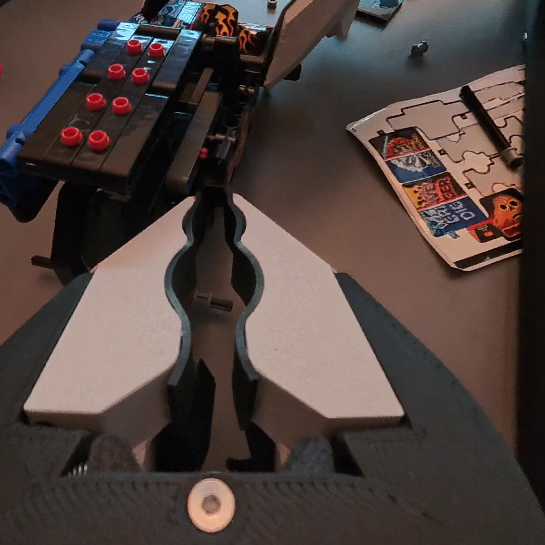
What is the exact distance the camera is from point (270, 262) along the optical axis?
0.328ft

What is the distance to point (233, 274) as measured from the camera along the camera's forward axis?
107mm

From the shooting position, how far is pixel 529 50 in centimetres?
26.5

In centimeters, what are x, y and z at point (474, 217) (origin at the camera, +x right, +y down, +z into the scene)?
(9.9, -3.0, 21.1)

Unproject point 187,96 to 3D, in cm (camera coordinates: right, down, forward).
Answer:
(-3.3, -6.8, 13.7)

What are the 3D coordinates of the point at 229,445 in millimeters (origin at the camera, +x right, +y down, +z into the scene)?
(-19, 65, 153)

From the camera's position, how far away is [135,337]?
0.247ft

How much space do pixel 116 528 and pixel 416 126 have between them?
0.791 ft

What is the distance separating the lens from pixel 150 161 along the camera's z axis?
12.2 cm

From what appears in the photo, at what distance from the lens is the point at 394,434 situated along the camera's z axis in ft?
0.222

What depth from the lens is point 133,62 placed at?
0.397 ft

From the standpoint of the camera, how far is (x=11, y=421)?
59 millimetres

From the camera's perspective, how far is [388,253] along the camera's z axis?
0.647 feet
